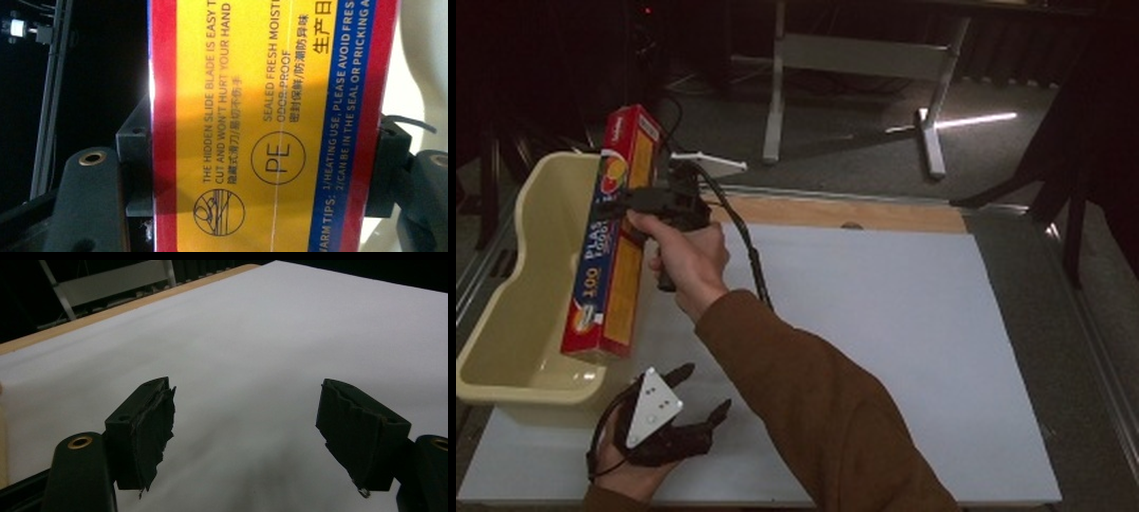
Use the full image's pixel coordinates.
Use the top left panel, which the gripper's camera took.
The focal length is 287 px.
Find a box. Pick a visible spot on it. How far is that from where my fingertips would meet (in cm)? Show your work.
Where the fingertips would meet: pixel (242, 110), depth: about 11.2 cm
Box: pixel (277, 95), depth: about 6.9 cm
Ahead = object depth - fingertip depth = 6.9 - 11.2 = -4.3 cm
Right of the fingertips: about 0.5 cm
Down from the fingertips: about -0.6 cm
Straight-line distance = sqrt(ahead^2 + right^2 + down^2) = sqrt((-4.3)^2 + 0.5^2 + (-0.6)^2) = 4.4 cm
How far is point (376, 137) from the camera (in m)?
0.071
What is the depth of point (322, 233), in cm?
7.7
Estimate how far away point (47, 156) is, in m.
0.826
